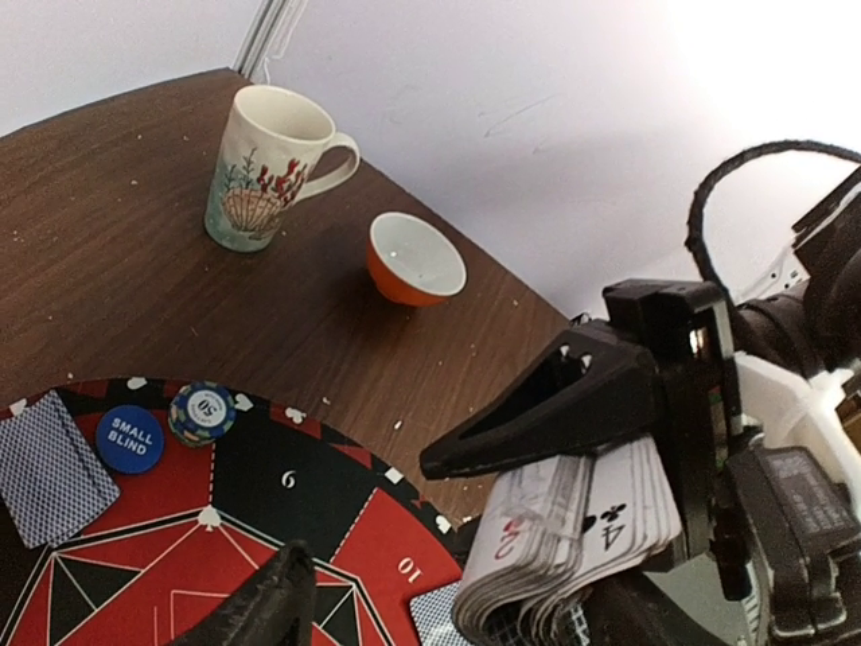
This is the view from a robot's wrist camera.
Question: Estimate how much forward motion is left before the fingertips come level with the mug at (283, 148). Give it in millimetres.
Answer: 283 mm

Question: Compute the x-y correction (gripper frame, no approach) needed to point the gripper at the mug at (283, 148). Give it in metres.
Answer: left by 0.130 m, then up by 0.086 m

